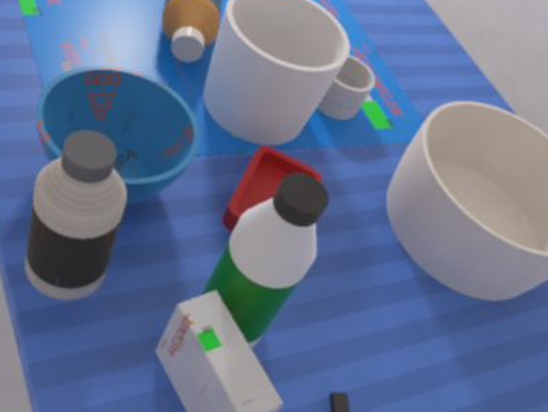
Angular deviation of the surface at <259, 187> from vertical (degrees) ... 90
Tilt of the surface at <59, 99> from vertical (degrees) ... 15
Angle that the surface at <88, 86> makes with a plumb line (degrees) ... 16
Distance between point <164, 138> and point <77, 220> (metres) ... 0.168
